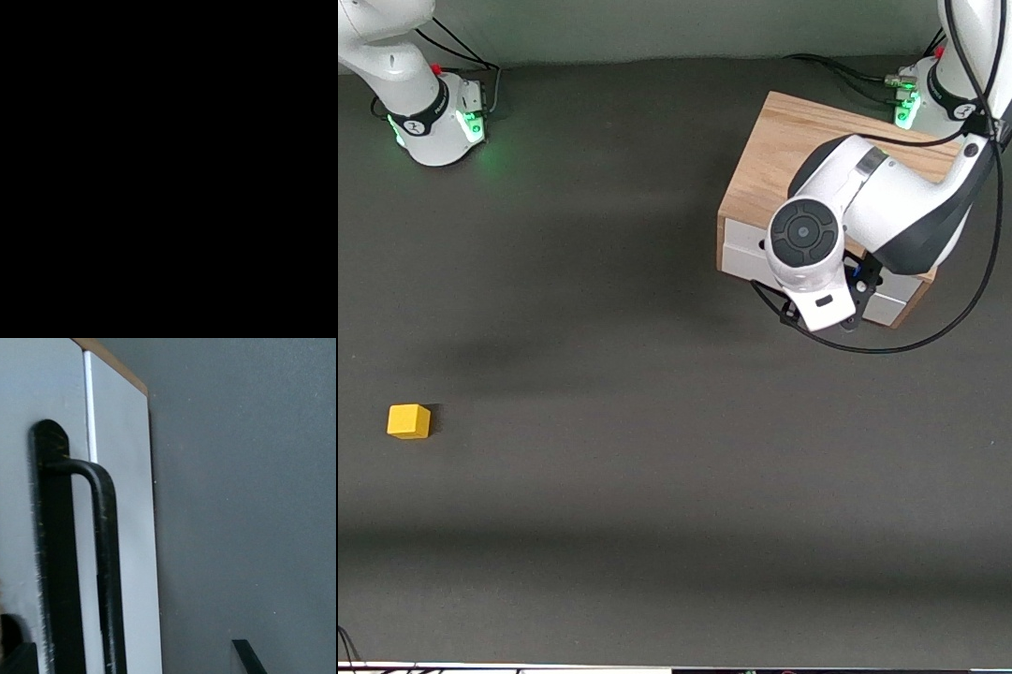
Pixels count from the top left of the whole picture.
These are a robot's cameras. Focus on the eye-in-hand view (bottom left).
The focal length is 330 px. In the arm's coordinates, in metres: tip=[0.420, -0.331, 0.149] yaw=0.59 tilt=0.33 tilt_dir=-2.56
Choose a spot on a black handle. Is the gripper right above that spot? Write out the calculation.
Black handle: at (104, 585)
Where the gripper would land: (201, 588)
Offset right in the image ≈ -0.017 m
Offset up in the image ≈ 0.038 m
Image right, in the arm's axes = (cos(yaw), sin(yaw)) = (cos(0.59), sin(0.59)) = (0.831, 0.556)
Image up, in the arm's axes = (-sin(yaw), cos(yaw)) = (-0.556, 0.831)
Move = offset right × image right + offset up × image up = -0.017 × (0.831, 0.556) + 0.038 × (-0.556, 0.831) = (-0.035, 0.022) m
New position = tip + move = (0.420, -0.331) + (-0.035, 0.022) = (0.385, -0.309) m
Length of the move = √((-0.035)² + 0.022²) = 0.041 m
Lined up (within 0.02 m)? 0.041 ≥ 0.02, so no
